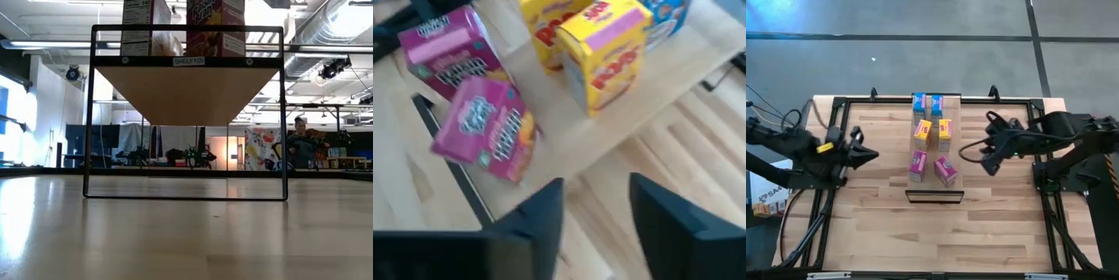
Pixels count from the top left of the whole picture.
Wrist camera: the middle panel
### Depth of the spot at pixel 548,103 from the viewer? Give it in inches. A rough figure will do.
13 inches

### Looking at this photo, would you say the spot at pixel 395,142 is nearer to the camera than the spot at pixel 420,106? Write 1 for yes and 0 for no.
0

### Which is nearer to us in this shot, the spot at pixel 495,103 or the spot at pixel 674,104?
the spot at pixel 495,103

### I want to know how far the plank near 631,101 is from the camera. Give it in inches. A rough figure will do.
12 inches

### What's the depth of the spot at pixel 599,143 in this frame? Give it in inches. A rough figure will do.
12 inches

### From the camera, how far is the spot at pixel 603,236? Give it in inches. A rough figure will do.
16 inches

